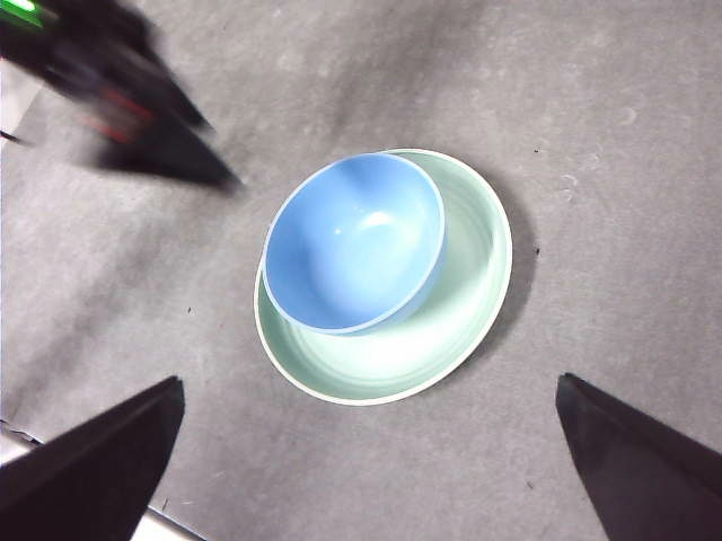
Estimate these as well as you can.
The plate at <474, 254> and the bowl at <352, 241> sit about 10 cm from each other.
Pixel <238, 262> and pixel <178, 406> sit about 34 cm from each other.
Pixel <425, 274> and pixel <131, 424> sit about 23 cm from each other.
Pixel <305, 177> and pixel <94, 511> sit about 40 cm from each other.
